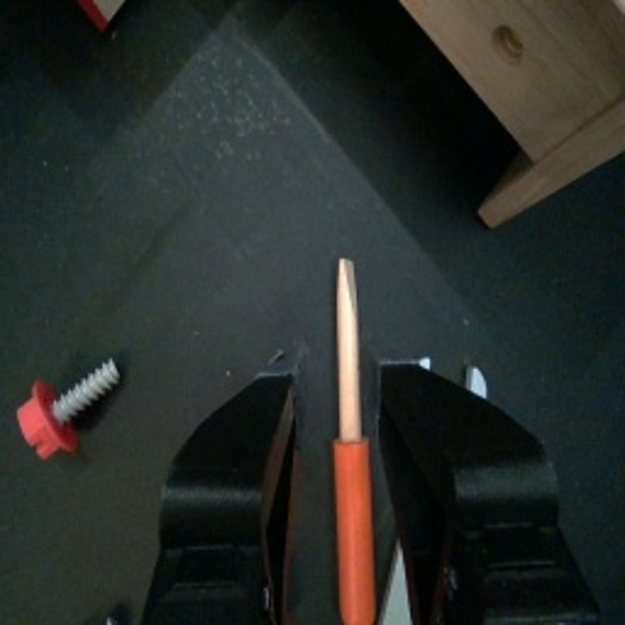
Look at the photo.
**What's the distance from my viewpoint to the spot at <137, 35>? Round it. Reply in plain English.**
It's roughly 24cm from the lens.

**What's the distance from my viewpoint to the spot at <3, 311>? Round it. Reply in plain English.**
It's roughly 22cm from the lens.

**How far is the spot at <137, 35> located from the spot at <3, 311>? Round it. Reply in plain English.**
It comes to 15cm.

